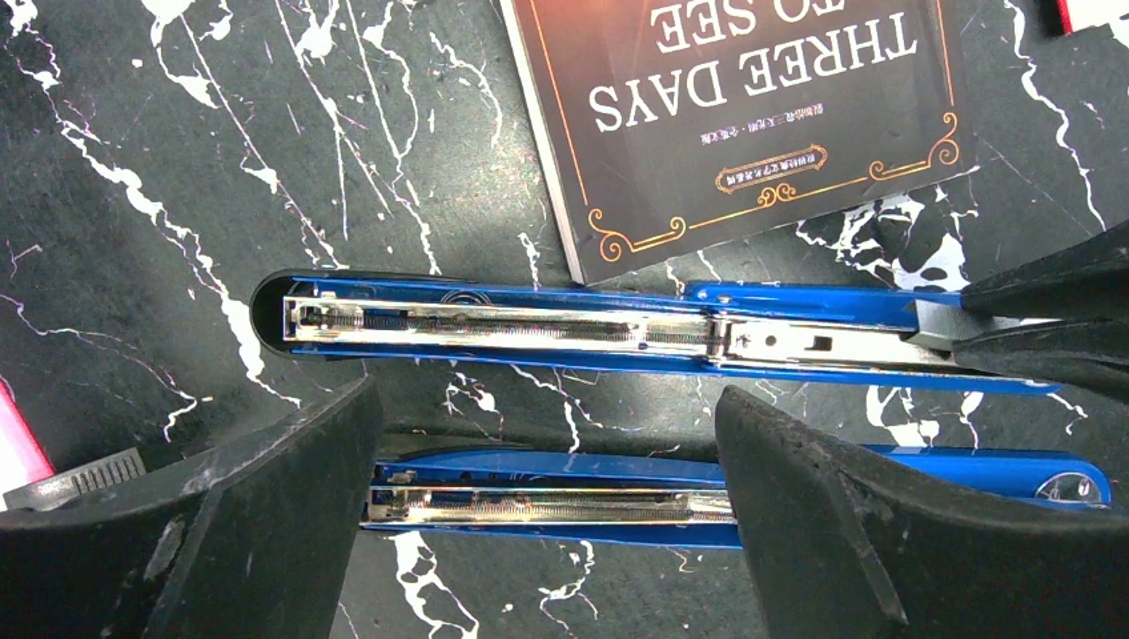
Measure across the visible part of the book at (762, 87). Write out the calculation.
Real size ≈ 14.4 cm
Edge pixels: (537, 144), (959, 39)
Apparent size = √((959 - 537)² + (144 - 39)²) = 435 px
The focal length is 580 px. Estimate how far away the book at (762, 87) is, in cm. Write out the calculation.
Distance from the camera = focal length × real size / apparent size = 580 × 14.4 / 435 = 19.2 cm
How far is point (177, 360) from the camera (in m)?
0.195
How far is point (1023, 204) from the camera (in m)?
0.207
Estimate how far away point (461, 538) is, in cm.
21.2
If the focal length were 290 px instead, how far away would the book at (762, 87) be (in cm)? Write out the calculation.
Distance from the camera = focal length × real size / apparent size = 290 × 14.4 / 435 = 9.6 cm
